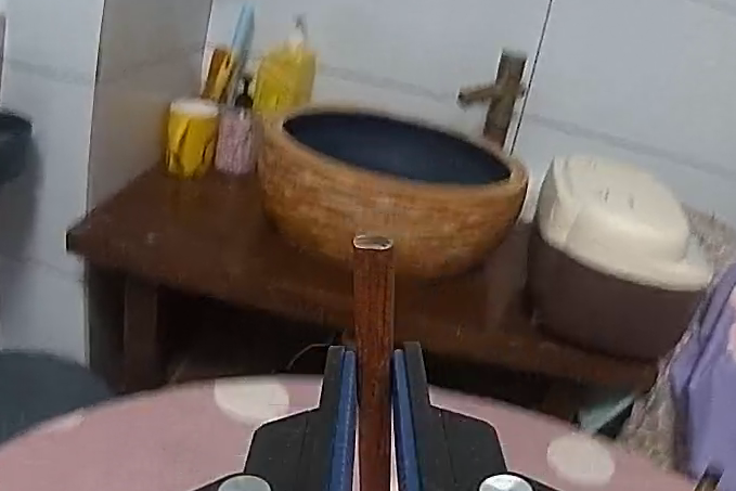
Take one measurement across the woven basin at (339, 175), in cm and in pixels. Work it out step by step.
True size ≈ 34.7 cm
Edge pixels: (259, 166), (515, 219)
Size in pixels = √((515 − 259)² + (219 − 166)²) = 261 px
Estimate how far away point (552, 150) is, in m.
1.190
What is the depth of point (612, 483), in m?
0.558
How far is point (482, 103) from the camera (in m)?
1.165
